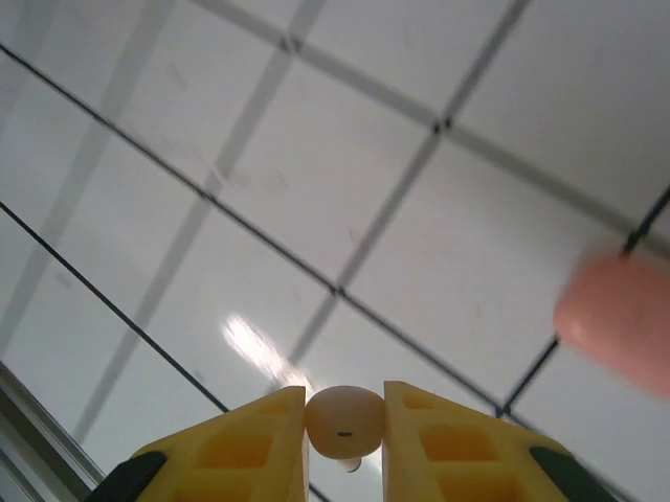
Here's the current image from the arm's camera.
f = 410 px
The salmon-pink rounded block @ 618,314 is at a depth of 6in.
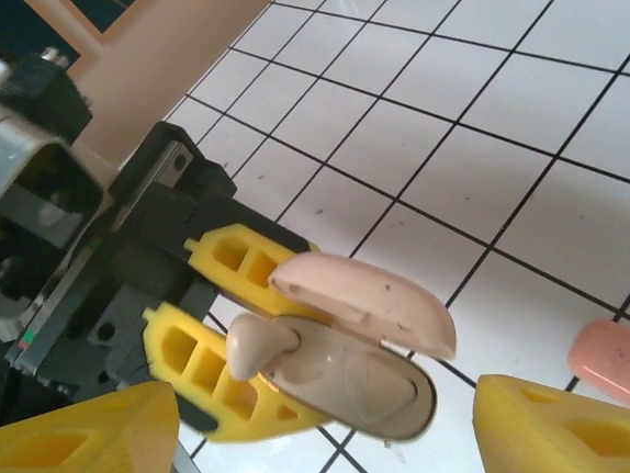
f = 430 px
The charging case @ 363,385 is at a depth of 4in.
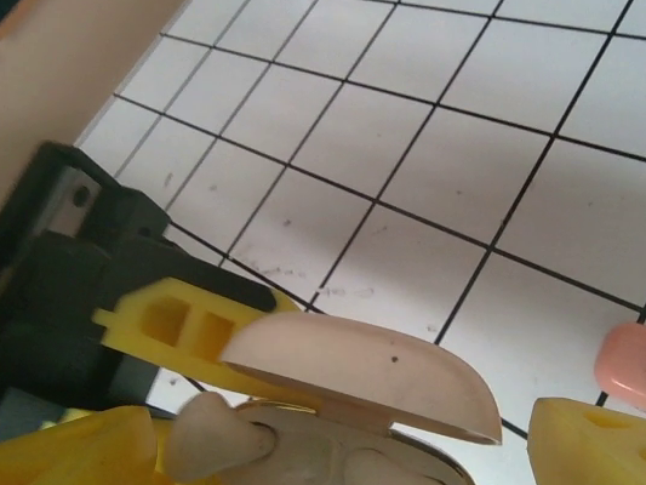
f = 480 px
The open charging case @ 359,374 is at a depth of 3in.
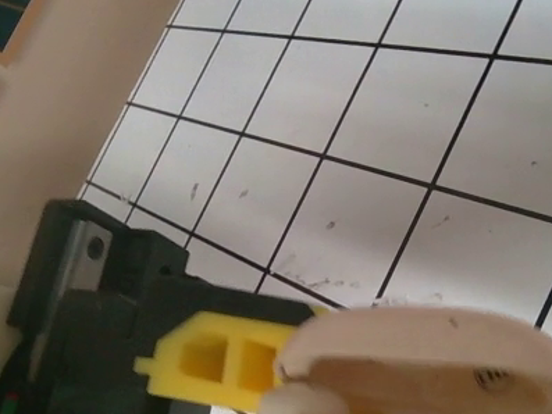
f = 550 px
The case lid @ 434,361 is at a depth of 3in.
